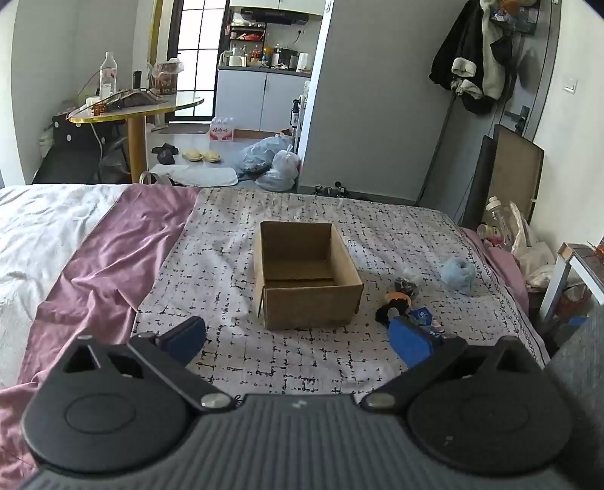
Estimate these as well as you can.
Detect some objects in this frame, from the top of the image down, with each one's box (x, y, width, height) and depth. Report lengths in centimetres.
black jacket: [430, 0, 75, 114]; 102.9 cm
clear plastic bottle: [99, 52, 18, 48]; 70.5 cm
cardboard box: [151, 73, 26, 23]; 96.5 cm
round wooden table: [69, 92, 136, 91]; 92.9 cm
fire extinguisher: [290, 99, 10, 32]; 186.8 cm
blue plastic bag: [238, 133, 55, 40]; 191.0 cm
yellow slipper: [182, 149, 21, 13]; 216.8 cm
yellow slipper: [203, 151, 18, 12]; 218.4 cm
clear plastic bottle: [486, 196, 28, 55]; 90.3 cm
cardboard box: [254, 221, 110, 110]; 59.4 cm
light blue cloth: [441, 257, 35, 39]; 62.1 cm

